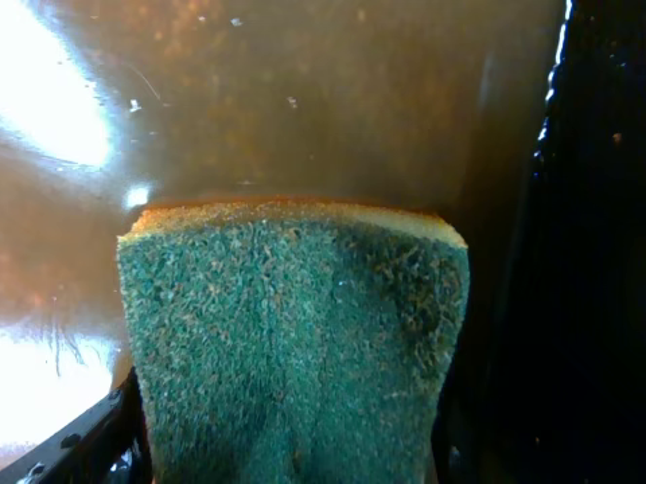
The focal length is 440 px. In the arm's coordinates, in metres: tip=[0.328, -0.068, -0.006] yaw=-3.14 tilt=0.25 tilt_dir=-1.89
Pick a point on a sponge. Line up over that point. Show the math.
Sponge: pixel (294, 351)
Going straight down, the gripper lands at: (290, 397)
Error right in the image: about -0.001 m
Error up in the image: about 0.015 m
Image right, in the arm's axes = (cos(yaw), sin(yaw)) = (cos(-3.14), sin(-3.14)) = (-1.000, -0.002)
Image up, in the arm's axes = (-sin(yaw), cos(yaw)) = (0.002, -1.000)
Move = error right * image right + error up * image up = -0.001 * (-1.000, -0.002) + 0.015 * (0.002, -1.000) = (0.001, -0.015) m
Target = tip + move = (0.328, -0.068) + (0.001, -0.015) = (0.329, -0.083) m
Distance to move = sqrt(0.001^2 + (-0.015)^2) = 0.015 m
Lined up to begin with (within 0.02 m)? 0.015 < 0.02, so yes
